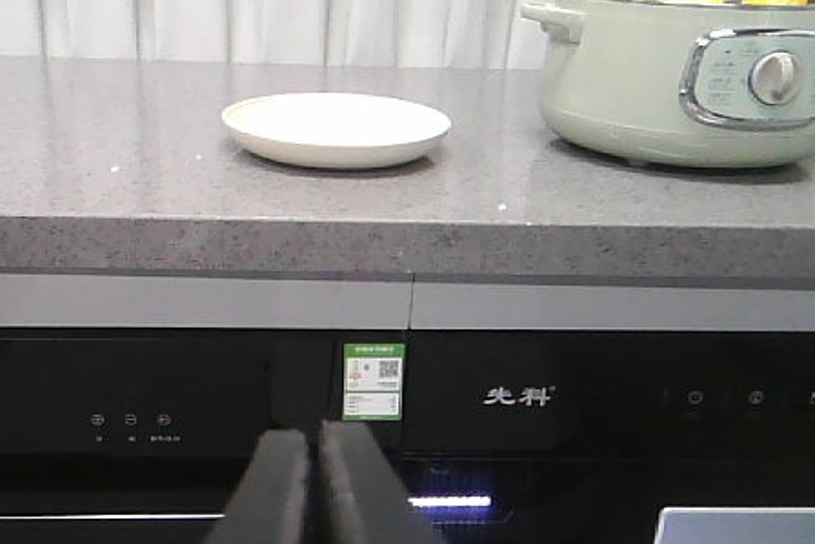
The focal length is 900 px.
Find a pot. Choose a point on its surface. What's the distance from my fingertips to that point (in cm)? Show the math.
Where the fingertips would meet: pixel (311, 486), depth: about 12.0 cm
Pot: pixel (732, 84), depth: about 67.8 cm
Ahead = object depth - fingertip depth = 67.8 - 12.0 = 55.8 cm
Right of the fingertips: about 31.3 cm
Down from the fingertips: about -16.1 cm
Distance = sqrt(ahead^2 + right^2 + down^2) = sqrt(55.8^2 + 31.3^2 + (-16.1)^2) = 66.0 cm
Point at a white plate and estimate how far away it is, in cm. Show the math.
Pixel: (392, 124)
Edges: (230, 130), (446, 130)
Span in the image = 446 - 230 = 216 px
True span: about 18.1 cm
Distance from the camera = focal length * true span / span in the image = 900 * 18.1 / 216 = 75.4 cm
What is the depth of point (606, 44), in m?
0.72
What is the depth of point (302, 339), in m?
0.66
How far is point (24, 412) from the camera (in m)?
0.67
